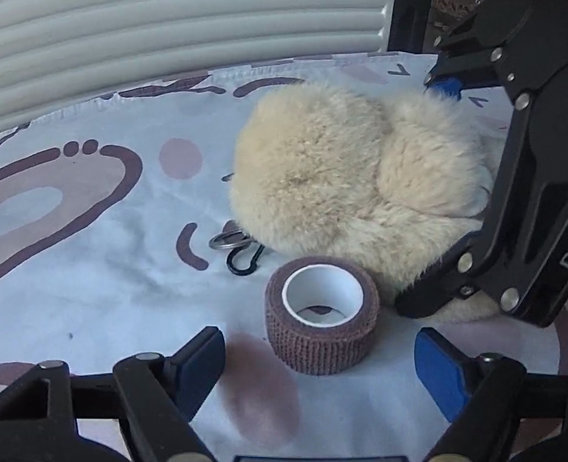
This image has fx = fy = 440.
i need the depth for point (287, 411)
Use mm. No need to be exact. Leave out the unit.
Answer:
148
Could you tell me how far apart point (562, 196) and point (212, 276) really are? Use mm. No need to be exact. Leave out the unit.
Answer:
148
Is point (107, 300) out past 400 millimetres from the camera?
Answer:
no
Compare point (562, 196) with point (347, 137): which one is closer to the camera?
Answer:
point (562, 196)
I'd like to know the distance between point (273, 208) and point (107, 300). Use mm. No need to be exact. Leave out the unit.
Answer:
86
